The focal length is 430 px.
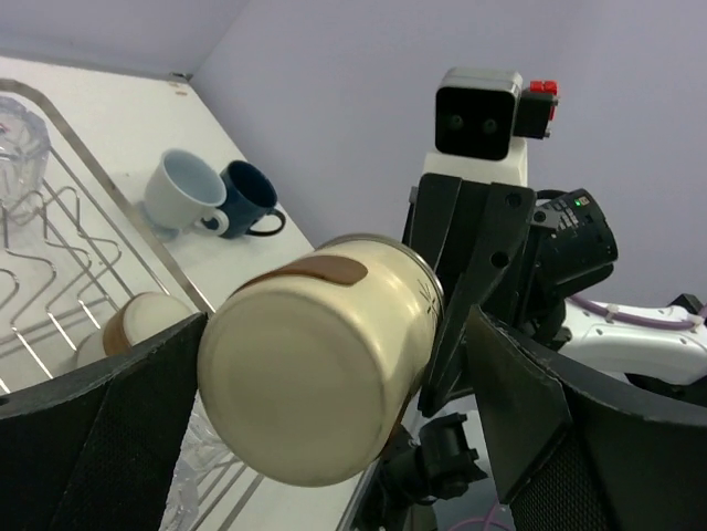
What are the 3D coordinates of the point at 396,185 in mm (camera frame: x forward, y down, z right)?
(800, -155, 66)

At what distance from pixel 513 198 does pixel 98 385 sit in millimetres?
188

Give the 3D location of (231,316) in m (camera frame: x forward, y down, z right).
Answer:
(0.125, 0.014, -0.038)

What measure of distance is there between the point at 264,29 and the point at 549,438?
893mm

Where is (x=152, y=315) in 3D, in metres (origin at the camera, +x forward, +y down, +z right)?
(0.346, 0.038, -0.168)

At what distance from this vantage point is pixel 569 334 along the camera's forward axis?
1.157ft

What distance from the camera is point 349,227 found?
0.850m

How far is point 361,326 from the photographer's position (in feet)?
0.383

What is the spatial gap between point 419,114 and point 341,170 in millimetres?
177

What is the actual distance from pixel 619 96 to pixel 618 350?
47.1 cm

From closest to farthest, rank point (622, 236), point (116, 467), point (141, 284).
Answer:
point (116, 467) → point (141, 284) → point (622, 236)

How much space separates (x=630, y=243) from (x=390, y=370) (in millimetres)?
731

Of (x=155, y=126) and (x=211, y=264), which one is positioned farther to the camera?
(x=155, y=126)

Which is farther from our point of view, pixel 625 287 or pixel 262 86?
pixel 262 86

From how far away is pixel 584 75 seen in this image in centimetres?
66.1

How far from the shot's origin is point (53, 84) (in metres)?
0.559

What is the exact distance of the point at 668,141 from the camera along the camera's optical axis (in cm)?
64.9

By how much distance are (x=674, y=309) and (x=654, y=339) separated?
6.8 centimetres

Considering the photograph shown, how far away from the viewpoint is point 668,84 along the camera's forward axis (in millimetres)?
630

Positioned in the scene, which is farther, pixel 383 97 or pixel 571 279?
pixel 383 97

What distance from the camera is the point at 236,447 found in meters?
0.131

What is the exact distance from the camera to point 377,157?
79.8 cm

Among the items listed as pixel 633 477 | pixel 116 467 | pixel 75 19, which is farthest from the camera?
pixel 75 19
